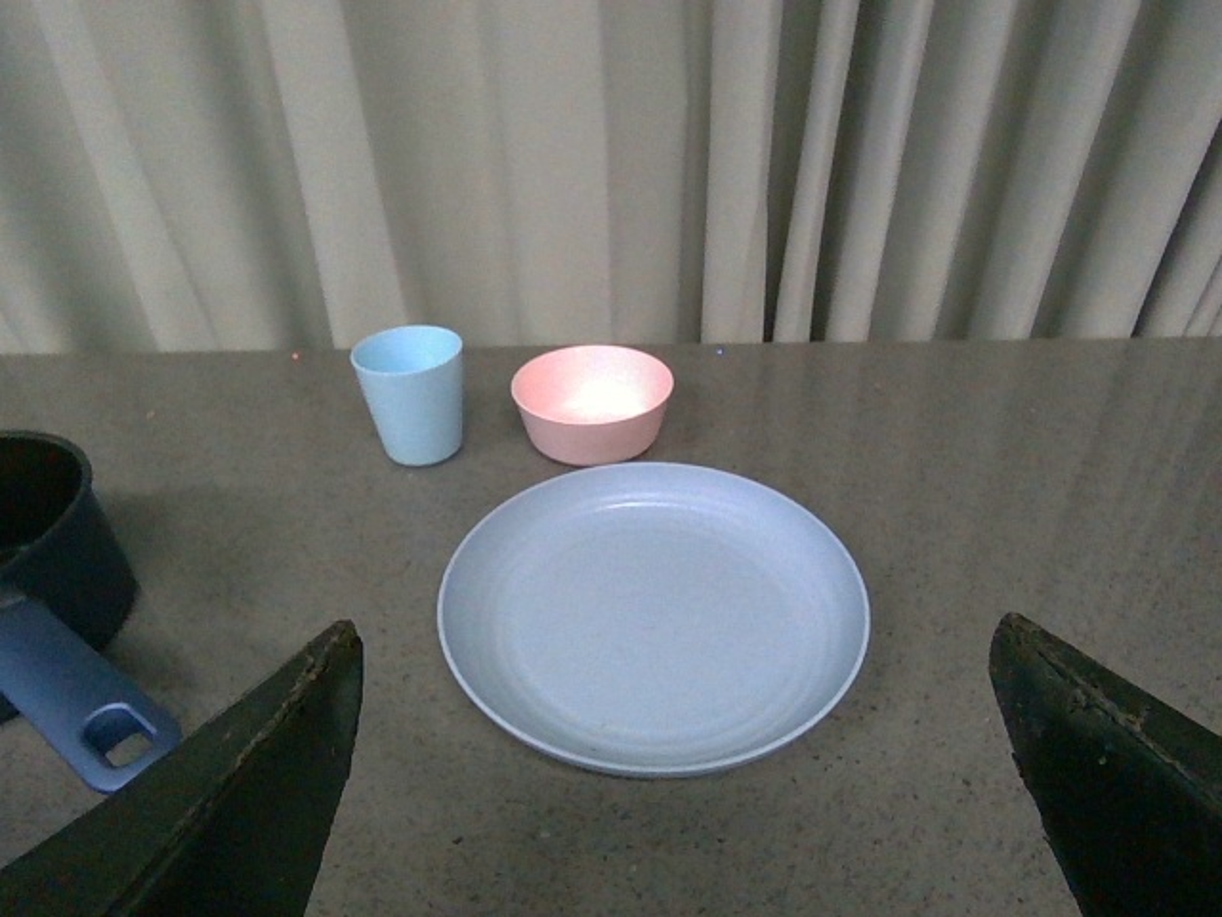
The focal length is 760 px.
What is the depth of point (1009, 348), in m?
0.711
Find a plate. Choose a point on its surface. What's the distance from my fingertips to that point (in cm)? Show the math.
Where the fingertips would meet: at (671, 638), depth ≈ 10.0 cm
Plate: at (655, 619), depth ≈ 40.9 cm
Forward = object depth − fingertip depth = 40.9 − 10.0 = 30.9 cm
Right of the fingertips ≈ 1.6 cm
Down from the fingertips ≈ 5.9 cm
Total distance = √(forward² + right² + down²) = √(30.9² + 1.6² + 5.9²) = 31.5 cm
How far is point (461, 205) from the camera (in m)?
0.677
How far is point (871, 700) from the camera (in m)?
0.371
